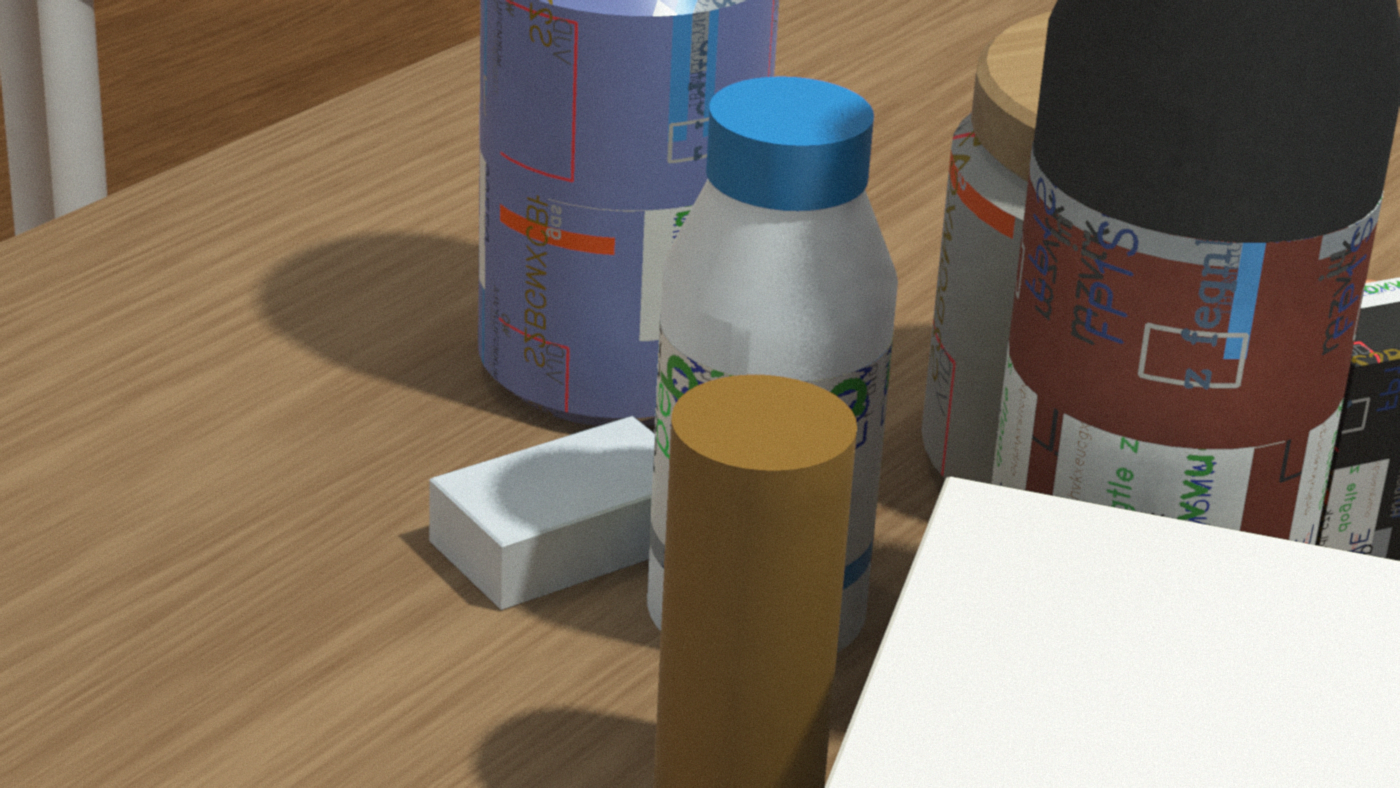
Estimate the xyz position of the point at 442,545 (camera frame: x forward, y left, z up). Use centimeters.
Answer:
(55.3, 5.3, -3.1)

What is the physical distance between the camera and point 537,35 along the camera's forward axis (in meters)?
0.55

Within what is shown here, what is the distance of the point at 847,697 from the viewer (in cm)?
51.9

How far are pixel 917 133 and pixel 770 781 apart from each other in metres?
0.31

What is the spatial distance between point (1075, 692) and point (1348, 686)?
4.2 cm

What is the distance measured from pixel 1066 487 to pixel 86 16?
1002mm

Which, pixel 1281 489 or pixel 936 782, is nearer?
pixel 936 782

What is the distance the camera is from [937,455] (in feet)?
1.90

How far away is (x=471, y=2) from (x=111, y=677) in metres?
2.04

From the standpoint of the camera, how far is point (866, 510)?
520 mm

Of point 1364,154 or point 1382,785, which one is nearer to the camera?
point 1382,785

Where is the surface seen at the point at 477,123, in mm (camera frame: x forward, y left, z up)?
(736, 61, 74)

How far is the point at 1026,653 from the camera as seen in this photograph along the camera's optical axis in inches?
16.25

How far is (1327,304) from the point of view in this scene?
1.481ft

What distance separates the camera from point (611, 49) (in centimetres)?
54.9

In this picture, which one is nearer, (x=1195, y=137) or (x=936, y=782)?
(x=936, y=782)

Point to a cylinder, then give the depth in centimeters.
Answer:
[752, 583], 45.0 centimeters

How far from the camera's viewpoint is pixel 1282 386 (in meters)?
0.46
